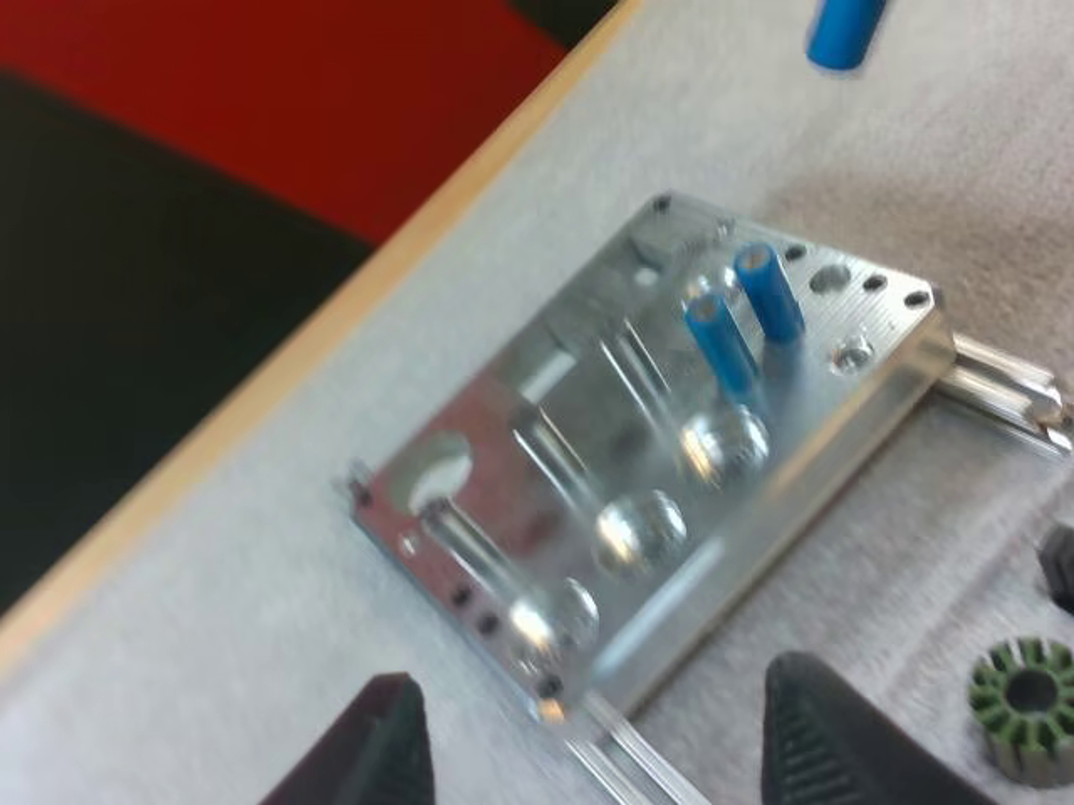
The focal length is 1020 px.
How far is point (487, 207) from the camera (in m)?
0.695
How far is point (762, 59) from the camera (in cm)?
65.8
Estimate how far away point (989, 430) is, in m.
0.431
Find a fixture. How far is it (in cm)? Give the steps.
Pixel: (672, 487)
Endpoints: (501, 668), (910, 276)
Size in the image = √((910 - 501)² + (668 - 276)²) = 567 px
Real size ≈ 23.3 cm
Depth = focal length · real size / size in the image = 1020 · 23.3 / 567 = 41.9 cm
